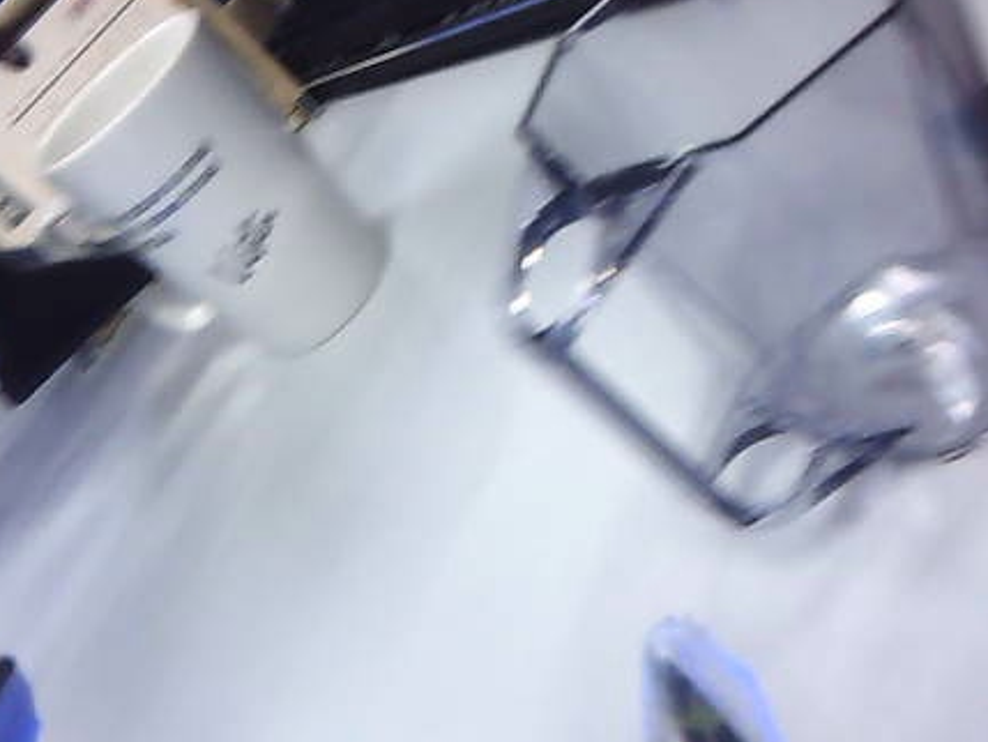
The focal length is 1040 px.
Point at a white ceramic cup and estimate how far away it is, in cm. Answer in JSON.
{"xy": [169, 153], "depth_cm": 36.1}
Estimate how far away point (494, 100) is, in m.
0.470
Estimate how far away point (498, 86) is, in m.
0.478
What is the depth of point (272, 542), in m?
0.351
